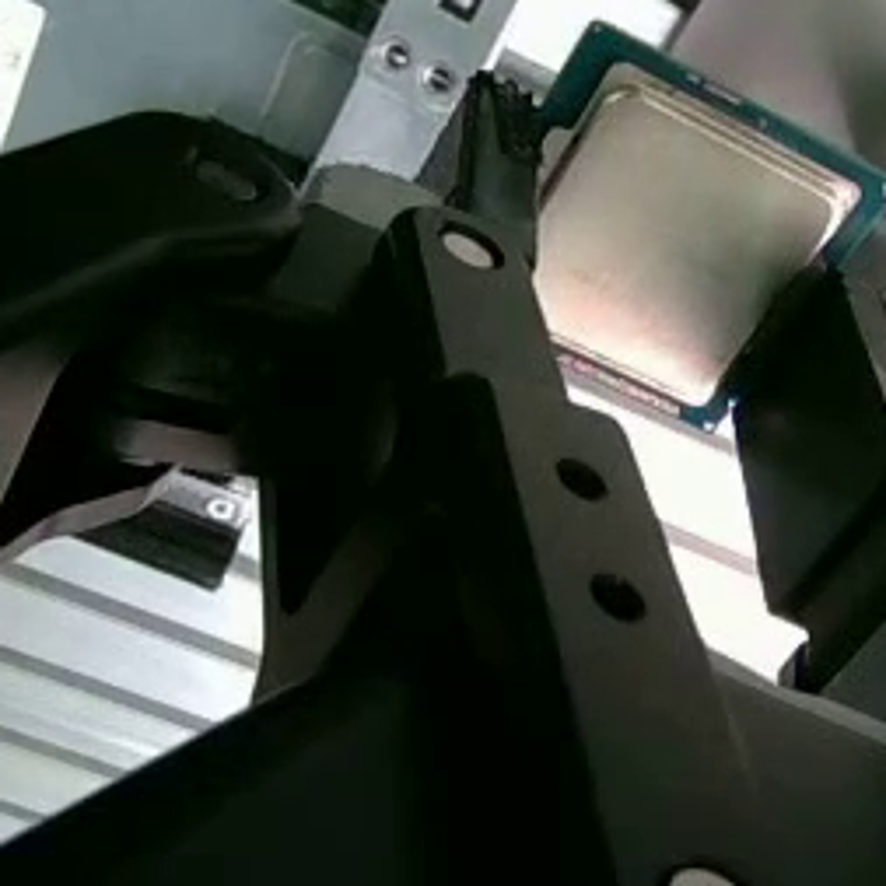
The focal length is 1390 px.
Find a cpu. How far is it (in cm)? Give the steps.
Position in the image: (674, 243)
Endpoints: (601, 369), (745, 100)
Size in the image = √((745 − 601)² + (369 − 100)²) = 305 px
Real size ≈ 3.4 cm
Distance = focal length × real size / size in the image = 1390 × 3.4 / 305 = 15.5 cm
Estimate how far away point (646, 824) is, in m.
0.07
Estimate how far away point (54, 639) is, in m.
0.39
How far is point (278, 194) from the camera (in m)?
0.11
